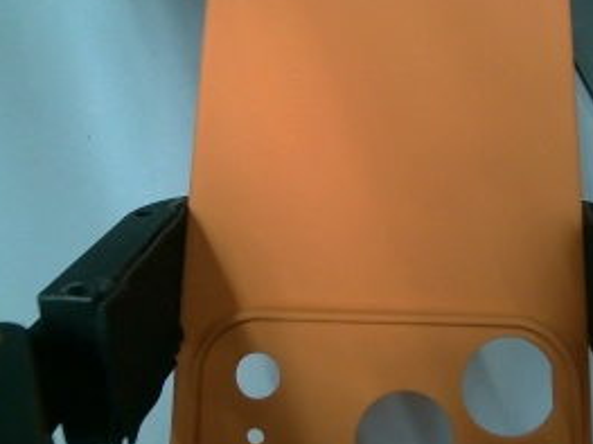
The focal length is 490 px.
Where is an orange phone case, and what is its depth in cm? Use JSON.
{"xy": [386, 251], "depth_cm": 7.8}
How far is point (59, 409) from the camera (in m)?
0.06
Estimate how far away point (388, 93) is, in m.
0.08
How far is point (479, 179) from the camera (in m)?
0.08
